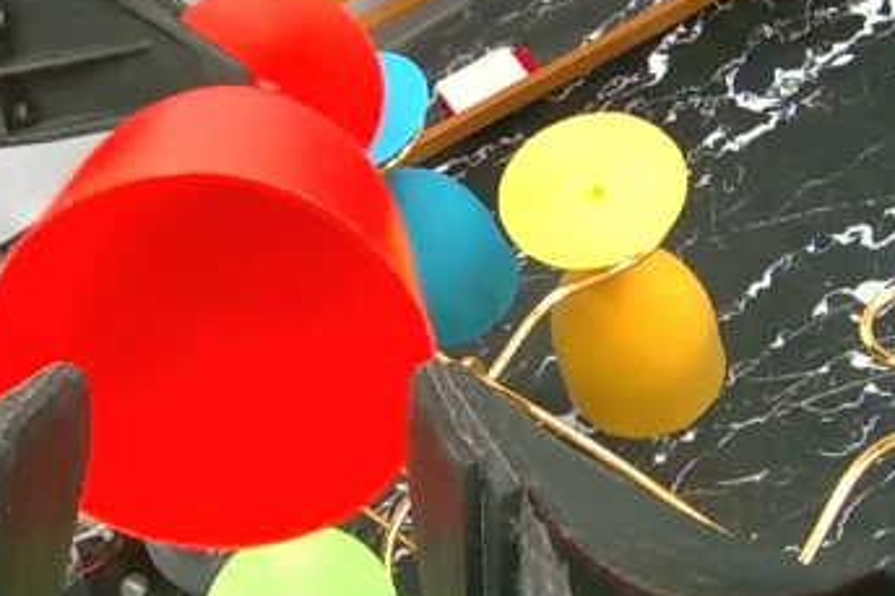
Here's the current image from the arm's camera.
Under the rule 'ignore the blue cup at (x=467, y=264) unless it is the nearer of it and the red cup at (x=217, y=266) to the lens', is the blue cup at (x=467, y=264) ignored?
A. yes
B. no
A.
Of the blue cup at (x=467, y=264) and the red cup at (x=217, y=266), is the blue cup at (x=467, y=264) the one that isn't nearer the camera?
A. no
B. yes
B.
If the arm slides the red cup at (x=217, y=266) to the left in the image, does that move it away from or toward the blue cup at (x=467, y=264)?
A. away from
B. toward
A.
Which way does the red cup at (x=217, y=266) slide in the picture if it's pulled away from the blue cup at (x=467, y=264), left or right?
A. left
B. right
A.
